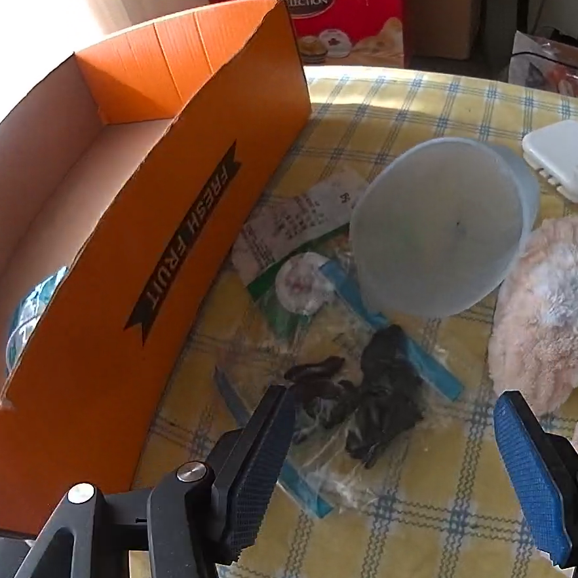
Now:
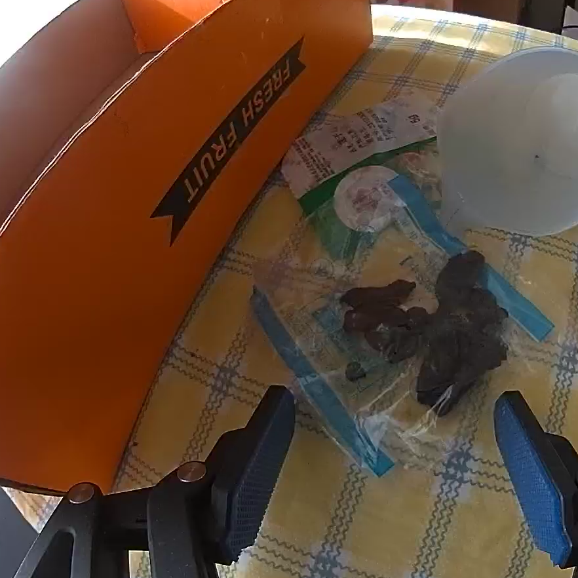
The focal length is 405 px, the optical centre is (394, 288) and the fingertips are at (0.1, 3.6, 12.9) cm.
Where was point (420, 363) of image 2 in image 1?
[349, 427]
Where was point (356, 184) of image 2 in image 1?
[293, 271]
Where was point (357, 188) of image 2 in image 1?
[294, 274]
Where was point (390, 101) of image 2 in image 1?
[323, 182]
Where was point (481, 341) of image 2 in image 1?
[400, 405]
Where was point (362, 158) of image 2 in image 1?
[298, 245]
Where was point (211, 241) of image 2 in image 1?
[175, 335]
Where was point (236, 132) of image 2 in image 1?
[184, 242]
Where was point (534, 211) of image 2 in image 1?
[441, 292]
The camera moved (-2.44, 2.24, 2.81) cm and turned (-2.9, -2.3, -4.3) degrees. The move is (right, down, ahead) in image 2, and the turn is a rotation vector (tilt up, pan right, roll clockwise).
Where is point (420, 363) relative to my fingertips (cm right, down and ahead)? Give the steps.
Match in image 1: (349, 427)
Lens distortion: small
Without the rotation = (349, 427) rotated by (2.9, 2.3, 4.3) degrees = (357, 401)
Shift in x = 357 - 420 = -63 px
Pixels from centre = 357 - 394 = -37 px
Depth = (focal length · move right - pixels from centre · move ahead) / shift = (405 · (-2.44) - (-37) · 2.81) / (-63) = (-988.2 - (-103.97)) / (-63) = -884.23 / (-63) = 14.0 cm
Right of the camera = (x - centre x) · depth / focal length = (420 - 394) · 14.0 / 405 = 0.9 cm
Down from the camera = (y - centre y) · depth / focal length = (363 - 288) · 14.0 / 405 = 2.6 cm
Offset = (right, down, depth) - fingertips = (0.9, 2.6, 14.0) - (0.1, 3.6, 12.9) = (0.8, -1.0, 1.1) cm
Between the fingers? maybe
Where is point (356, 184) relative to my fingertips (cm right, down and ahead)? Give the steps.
Match in image 1: (293, 271)
Lens distortion: small
Without the rotation = (293, 271) rotated by (2.9, 2.3, 4.3) degrees = (312, 244)
Shift in y = 244 - 184 = 60 px
Pixels from centre = 244 - 288 = -44 px
Depth = (focal length · move down - pixels from centre · move ahead) / shift = (405 · 2.24 - (-44) · 2.81) / 60 = (907.2 - (-123.64)) / 60 = 1030.84 / 60 = 17.2 cm
Right of the camera = (x - centre x) · depth / focal length = (356 - 394) · 17.2 / 405 = -1.6 cm
Down from the camera = (y - centre y) · depth / focal length = (184 - 288) · 17.2 / 405 = -4.4 cm
Offset = (right, down, depth) - fingertips = (-1.6, -4.4, 17.2) - (0.1, 3.6, 12.9) = (-1.7, -8.0, 4.3) cm
Between the fingers? no
